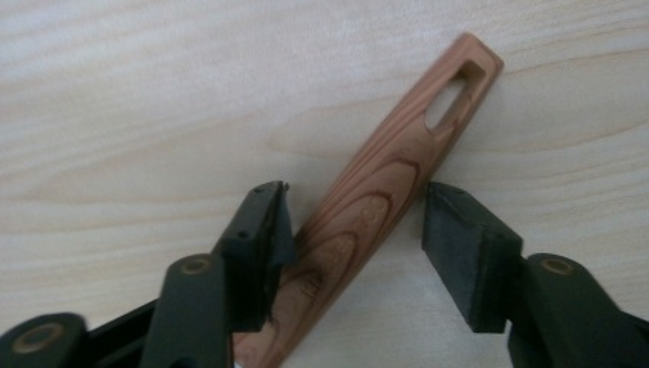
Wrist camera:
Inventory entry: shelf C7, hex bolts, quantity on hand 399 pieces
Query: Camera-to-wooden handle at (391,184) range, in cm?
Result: About 9.0 cm.
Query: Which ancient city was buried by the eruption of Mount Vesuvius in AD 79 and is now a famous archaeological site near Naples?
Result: Pompeii
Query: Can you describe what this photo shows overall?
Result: A brown handle with a wood-grain pattern and a slot near one end lies diagonally on a pale, wood-patterned surface. Two dark gripper fingers reach in from the bottom left and bottom right, on either side of it.
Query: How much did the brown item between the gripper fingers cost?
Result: The photo doesn't show its price, so I can't tell.
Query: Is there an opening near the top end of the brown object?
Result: Yes, there is an elongated slot near its top end.
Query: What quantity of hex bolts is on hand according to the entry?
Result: 399 pieces
